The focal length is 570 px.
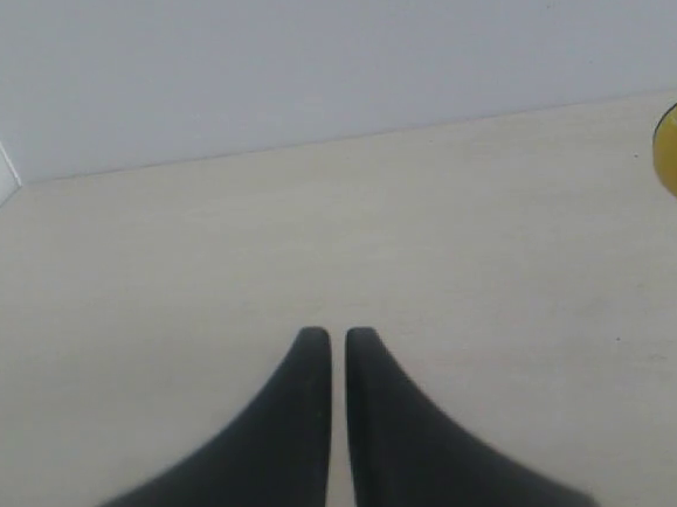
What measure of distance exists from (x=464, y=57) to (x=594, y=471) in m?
0.454

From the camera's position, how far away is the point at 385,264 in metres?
0.458

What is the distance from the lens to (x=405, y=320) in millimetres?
399

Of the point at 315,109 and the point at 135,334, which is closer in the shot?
the point at 135,334

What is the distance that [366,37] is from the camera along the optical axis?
596mm

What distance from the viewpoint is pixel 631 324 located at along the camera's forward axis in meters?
0.366

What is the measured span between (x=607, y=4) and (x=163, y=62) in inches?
18.20

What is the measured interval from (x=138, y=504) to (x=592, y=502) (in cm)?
27.0

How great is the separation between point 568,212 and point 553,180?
5.7cm

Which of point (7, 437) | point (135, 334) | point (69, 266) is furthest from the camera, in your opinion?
point (69, 266)

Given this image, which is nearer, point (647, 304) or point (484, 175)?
point (647, 304)

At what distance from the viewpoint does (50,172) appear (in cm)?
68.9

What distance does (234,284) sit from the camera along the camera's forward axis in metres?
0.465

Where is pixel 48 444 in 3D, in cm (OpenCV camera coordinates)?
(-17.5, 11.5, 35.5)

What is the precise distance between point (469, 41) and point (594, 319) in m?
0.352

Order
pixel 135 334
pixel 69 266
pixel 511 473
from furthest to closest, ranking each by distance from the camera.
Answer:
pixel 69 266
pixel 135 334
pixel 511 473

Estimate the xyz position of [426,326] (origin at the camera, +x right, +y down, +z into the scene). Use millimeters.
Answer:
(59, 49, 391)

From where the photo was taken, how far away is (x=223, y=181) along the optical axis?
24.73 inches

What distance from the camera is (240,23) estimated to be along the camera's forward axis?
58.2cm

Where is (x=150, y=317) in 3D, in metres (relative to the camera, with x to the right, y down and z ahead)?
(-0.144, 0.049, 0.445)

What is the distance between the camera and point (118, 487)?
12.68 inches

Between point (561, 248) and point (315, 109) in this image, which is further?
point (315, 109)

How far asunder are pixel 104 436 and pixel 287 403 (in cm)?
30.4
